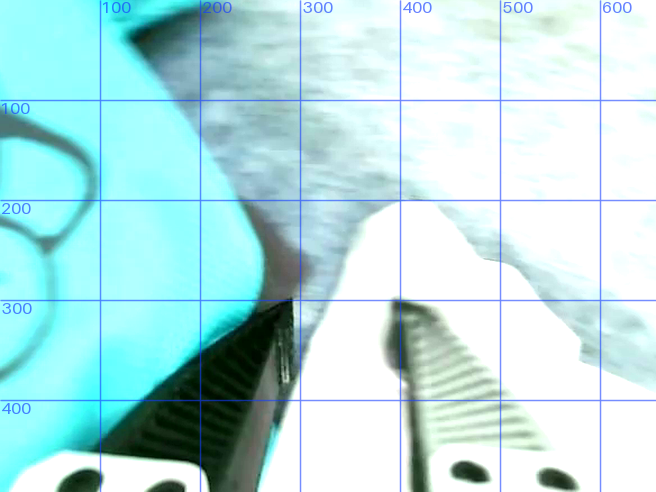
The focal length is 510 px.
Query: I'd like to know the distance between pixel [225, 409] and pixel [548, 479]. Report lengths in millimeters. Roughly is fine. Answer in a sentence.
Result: The vector from pixel [225, 409] to pixel [548, 479] has a length of 54 millimeters.
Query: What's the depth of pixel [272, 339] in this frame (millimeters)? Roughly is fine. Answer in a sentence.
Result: Looking through the camera, pixel [272, 339] is about 115 millimeters away.
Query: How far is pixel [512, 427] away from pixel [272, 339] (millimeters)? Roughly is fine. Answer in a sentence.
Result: The estimated distance from pixel [272, 339] to pixel [512, 427] is 52 millimeters.
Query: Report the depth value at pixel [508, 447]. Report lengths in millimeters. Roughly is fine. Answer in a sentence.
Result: The photo places pixel [508, 447] at a depth of 82 millimeters.
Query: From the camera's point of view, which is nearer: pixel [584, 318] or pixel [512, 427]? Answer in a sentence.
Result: Of the two, pixel [584, 318] and pixel [512, 427], the one nearest the camera is pixel [512, 427].
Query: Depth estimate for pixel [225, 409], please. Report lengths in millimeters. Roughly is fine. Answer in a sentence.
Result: The depth of pixel [225, 409] is 94 millimeters.
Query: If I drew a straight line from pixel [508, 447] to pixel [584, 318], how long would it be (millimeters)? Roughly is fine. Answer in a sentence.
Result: From pixel [508, 447] to pixel [584, 318] it is 57 millimeters.
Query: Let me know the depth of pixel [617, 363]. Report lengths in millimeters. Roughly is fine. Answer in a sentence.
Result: The z-distance from the camera to pixel [617, 363] is 128 millimeters.
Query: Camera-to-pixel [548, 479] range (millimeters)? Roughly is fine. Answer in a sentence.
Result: By my estimate, pixel [548, 479] is 76 millimeters from the camera.
